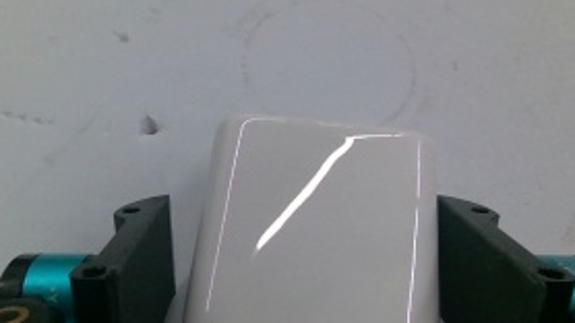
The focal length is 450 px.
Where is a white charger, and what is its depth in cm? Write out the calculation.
Pixel: (313, 292)
Edge pixels: (194, 277), (437, 302)
Size in pixels = √((437 - 194)² + (302 - 277)²) = 244 px
Real size ≈ 4.1 cm
Depth = focal length × real size / size in pixels = 450 × 4.1 / 244 = 7.6 cm
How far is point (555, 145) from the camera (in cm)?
12.2
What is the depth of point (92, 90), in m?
0.127
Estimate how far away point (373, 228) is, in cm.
7.8
